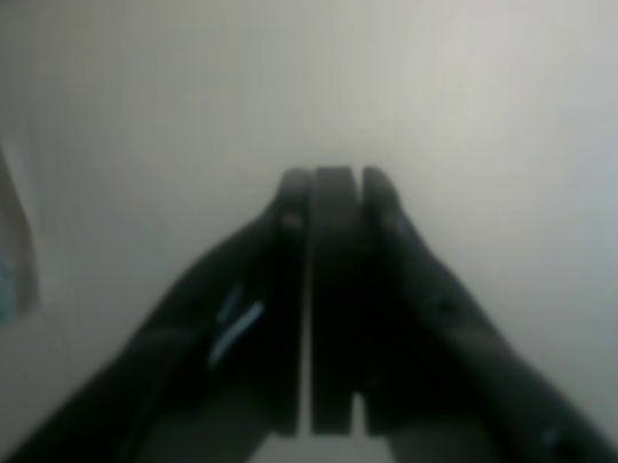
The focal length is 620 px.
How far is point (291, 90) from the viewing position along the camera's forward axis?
344 mm

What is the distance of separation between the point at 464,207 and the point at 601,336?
0.08 metres

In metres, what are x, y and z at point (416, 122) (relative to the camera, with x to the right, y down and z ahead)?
(0.055, -0.055, 0.317)

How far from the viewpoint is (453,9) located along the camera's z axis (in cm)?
35.5

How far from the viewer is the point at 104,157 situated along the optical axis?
34.5 cm

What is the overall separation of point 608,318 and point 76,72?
0.33m

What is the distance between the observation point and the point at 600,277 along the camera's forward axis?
10.06 inches

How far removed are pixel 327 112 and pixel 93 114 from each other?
13.8cm

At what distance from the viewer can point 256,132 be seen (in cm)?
33.4

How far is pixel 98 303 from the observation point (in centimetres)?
29.8

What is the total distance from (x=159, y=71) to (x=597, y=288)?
268mm

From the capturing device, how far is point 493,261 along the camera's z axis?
269 mm

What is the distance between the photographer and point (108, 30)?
40.1 cm

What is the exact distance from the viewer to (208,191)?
1.047 ft

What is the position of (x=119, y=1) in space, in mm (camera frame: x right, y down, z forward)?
(-124, -151, 415)

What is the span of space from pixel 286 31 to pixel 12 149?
172 mm

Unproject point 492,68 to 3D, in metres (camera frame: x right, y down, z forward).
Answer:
(0.098, -0.087, 0.327)
